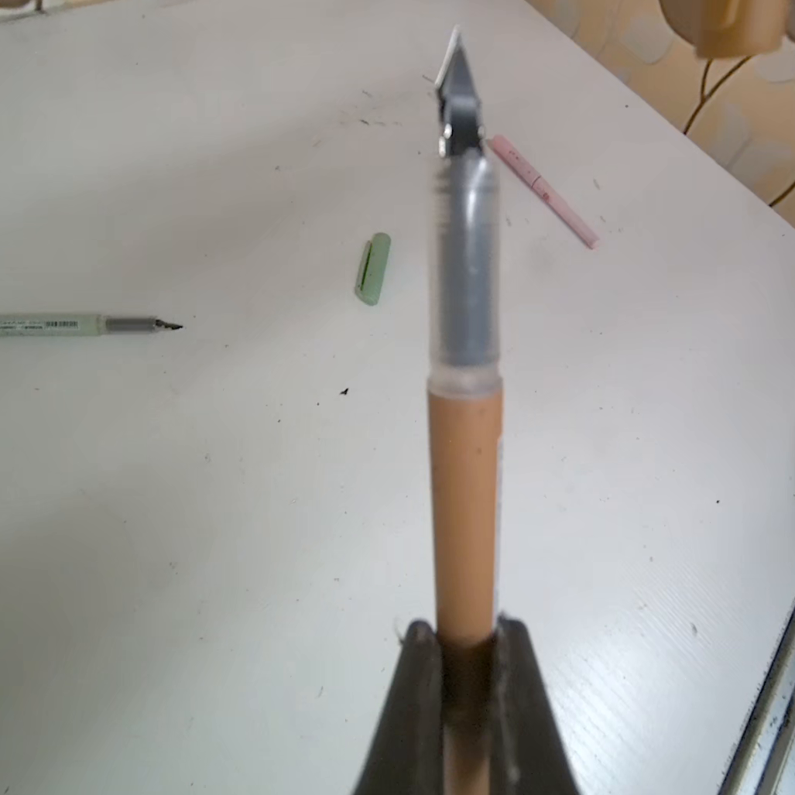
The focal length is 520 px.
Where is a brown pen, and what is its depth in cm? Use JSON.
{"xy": [466, 217], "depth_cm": 7.5}
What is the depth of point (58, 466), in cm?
27.0
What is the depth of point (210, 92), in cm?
42.7
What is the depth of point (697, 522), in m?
0.355
